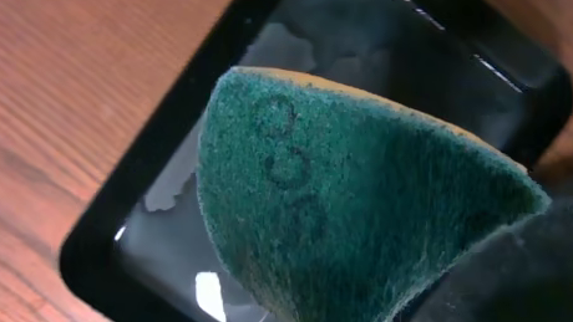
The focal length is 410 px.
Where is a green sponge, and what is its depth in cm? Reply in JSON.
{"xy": [353, 192], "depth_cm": 6.8}
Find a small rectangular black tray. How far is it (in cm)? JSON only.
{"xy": [452, 64], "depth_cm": 25.7}
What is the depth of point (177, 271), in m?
0.268
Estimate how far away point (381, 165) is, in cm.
6.8
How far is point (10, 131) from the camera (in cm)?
25.6
